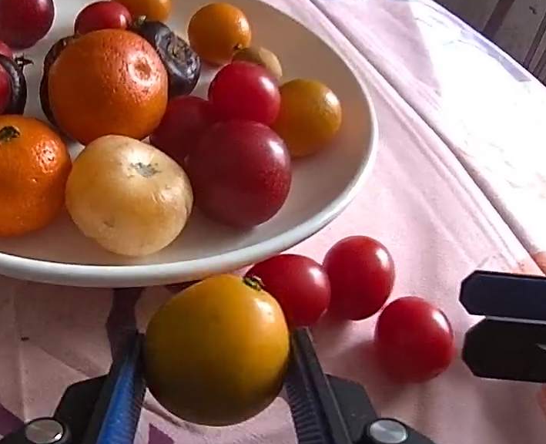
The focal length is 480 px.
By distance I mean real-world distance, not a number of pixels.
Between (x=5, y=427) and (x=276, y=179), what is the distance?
12.5 cm

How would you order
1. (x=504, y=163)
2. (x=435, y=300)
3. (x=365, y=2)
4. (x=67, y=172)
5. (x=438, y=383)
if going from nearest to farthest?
(x=67, y=172)
(x=438, y=383)
(x=435, y=300)
(x=504, y=163)
(x=365, y=2)

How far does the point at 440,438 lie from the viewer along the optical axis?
0.152 m

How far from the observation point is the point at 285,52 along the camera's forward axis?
281 millimetres

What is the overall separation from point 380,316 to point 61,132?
138 mm

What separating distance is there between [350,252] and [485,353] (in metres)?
0.064

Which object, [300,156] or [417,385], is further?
[300,156]

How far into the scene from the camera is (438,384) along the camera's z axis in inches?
6.66

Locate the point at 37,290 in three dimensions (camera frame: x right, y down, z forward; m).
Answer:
(-0.082, 0.024, 0.150)

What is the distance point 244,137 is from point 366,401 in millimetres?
106

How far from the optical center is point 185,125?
184 mm

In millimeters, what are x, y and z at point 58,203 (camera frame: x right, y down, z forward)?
(-71, -6, 146)

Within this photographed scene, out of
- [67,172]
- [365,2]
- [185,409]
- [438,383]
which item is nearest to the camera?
[185,409]

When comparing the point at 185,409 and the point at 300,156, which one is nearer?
the point at 185,409

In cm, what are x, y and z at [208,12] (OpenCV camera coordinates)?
(-3.5, -12.1, 25.4)

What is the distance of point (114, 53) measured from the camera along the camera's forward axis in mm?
154

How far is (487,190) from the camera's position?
0.274 m

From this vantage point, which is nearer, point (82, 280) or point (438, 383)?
point (82, 280)

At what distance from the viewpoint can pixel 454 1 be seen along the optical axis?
4.821 ft

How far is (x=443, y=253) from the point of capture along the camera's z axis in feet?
0.736

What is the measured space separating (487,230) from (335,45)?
0.642 feet

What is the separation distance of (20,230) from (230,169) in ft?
0.248

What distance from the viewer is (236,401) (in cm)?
10.5
